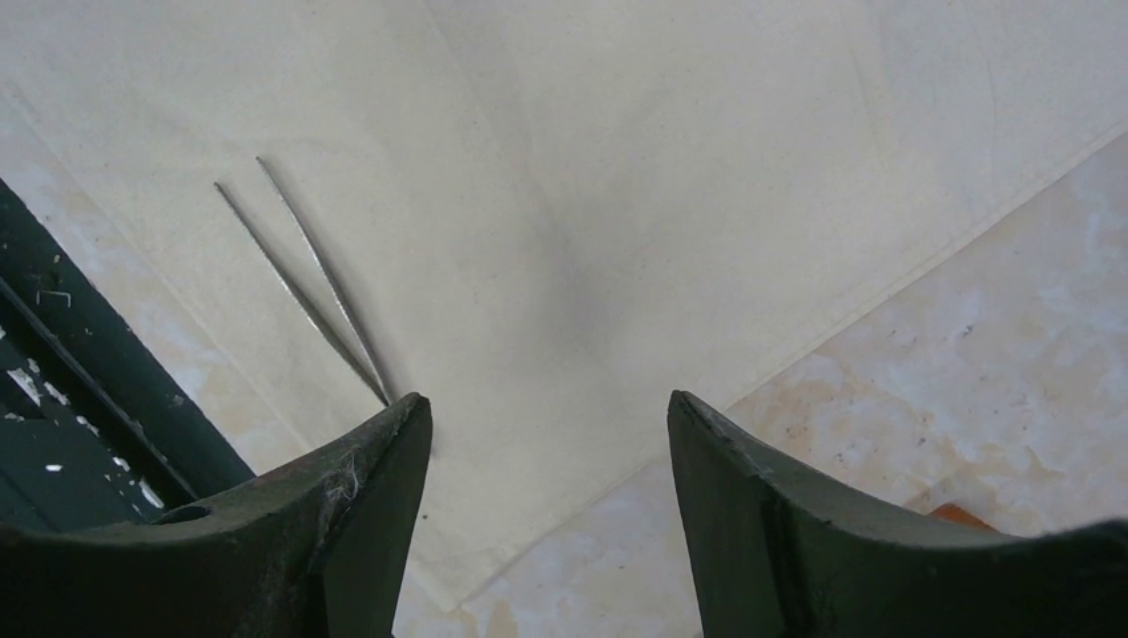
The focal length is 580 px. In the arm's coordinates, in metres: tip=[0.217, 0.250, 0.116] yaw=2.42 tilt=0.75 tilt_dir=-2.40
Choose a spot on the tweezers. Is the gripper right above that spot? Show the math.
Tweezers: at (370, 375)
Spot straight below the gripper: (530, 343)
Offset right in the picture ≈ -0.068 m
Offset up in the picture ≈ -0.013 m
Picture right, in the arm's axes = (cos(yaw), sin(yaw)) = (cos(2.42), sin(2.42)) = (-0.751, 0.661)
Picture up, in the arm's axes = (-sin(yaw), cos(yaw)) = (-0.661, -0.751)
Move = offset right × picture right + offset up × picture up = -0.068 × (-0.751, 0.661) + (-0.013) × (-0.661, -0.751) = (0.060, -0.035) m
New position = tip + move = (0.217, 0.250) + (0.060, -0.035) = (0.277, 0.215) m
Distance to move = √(0.060² + (-0.035)²) = 0.069 m
Lined up (within 0.02 m)? 0.069 ≥ 0.02, so no
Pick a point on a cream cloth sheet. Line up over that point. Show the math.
Cream cloth sheet: at (624, 189)
Spot straight below the gripper: (530, 343)
Offset right in the picture ≈ 0.039 m
Offset up in the picture ≈ 0.065 m
Picture right, in the arm's axes = (cos(yaw), sin(yaw)) = (cos(2.42), sin(2.42)) = (-0.751, 0.661)
Picture up, in the arm's axes = (-sin(yaw), cos(yaw)) = (-0.661, -0.751)
Move = offset right × picture right + offset up × picture up = 0.039 × (-0.751, 0.661) + 0.065 × (-0.661, -0.751) = (-0.072, -0.023) m
New position = tip + move = (0.217, 0.250) + (-0.072, -0.023) = (0.145, 0.227) m
Distance to move = √((-0.072)² + (-0.023)²) = 0.076 m
Lined up to begin with (within 0.02 m)? 0.076 ≥ 0.02, so no
